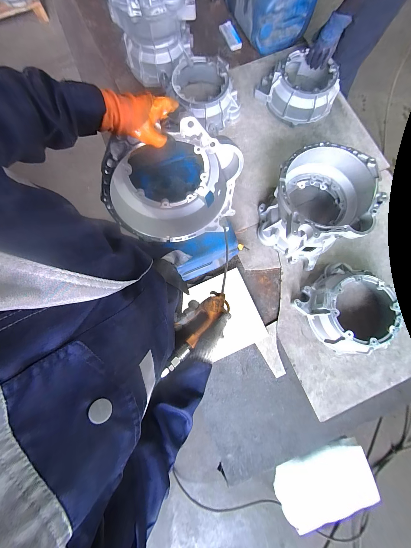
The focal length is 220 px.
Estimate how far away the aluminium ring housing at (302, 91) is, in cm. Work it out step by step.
Edges: (332, 59), (275, 117)
Real size ≈ 36.7 cm
Size in the image = sqrt((332 - 275)^2 + (117 - 59)^2) = 81 px
Distance = focal length * real size / size in the image = 220 * 36.7 / 81 = 99.7 cm
